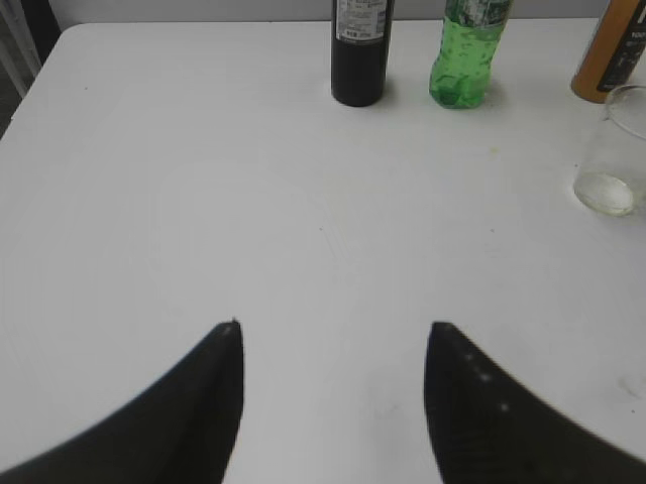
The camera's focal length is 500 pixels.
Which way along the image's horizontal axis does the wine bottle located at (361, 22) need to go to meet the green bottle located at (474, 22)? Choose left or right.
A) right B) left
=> A
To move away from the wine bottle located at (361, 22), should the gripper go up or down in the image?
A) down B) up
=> A
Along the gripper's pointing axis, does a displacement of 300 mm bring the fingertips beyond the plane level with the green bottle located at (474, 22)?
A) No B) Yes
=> A
